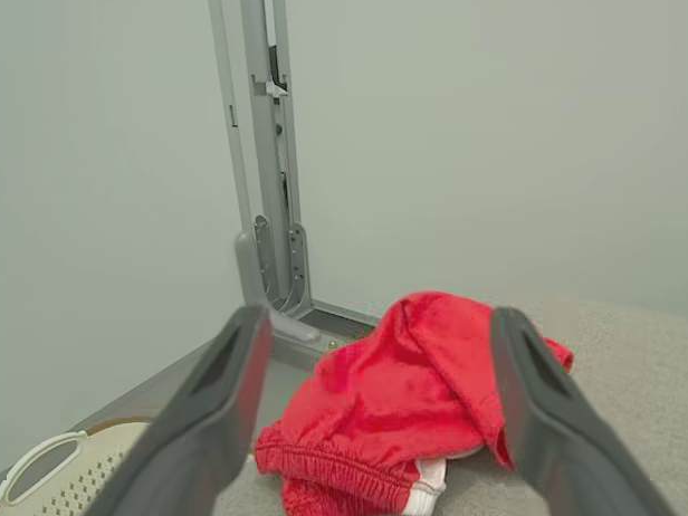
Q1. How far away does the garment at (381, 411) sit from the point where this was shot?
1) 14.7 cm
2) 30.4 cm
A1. 2) 30.4 cm

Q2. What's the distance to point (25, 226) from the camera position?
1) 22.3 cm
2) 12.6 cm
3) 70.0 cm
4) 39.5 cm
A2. 3) 70.0 cm

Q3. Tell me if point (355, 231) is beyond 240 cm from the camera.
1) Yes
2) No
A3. 2) No

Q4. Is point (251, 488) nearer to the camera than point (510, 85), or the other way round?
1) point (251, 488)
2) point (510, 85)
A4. 1) point (251, 488)

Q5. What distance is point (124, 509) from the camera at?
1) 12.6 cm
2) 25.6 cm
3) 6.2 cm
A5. 3) 6.2 cm

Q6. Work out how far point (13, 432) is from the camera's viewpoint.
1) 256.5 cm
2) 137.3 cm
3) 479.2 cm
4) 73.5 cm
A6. 4) 73.5 cm

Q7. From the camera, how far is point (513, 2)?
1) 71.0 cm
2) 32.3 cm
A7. 1) 71.0 cm

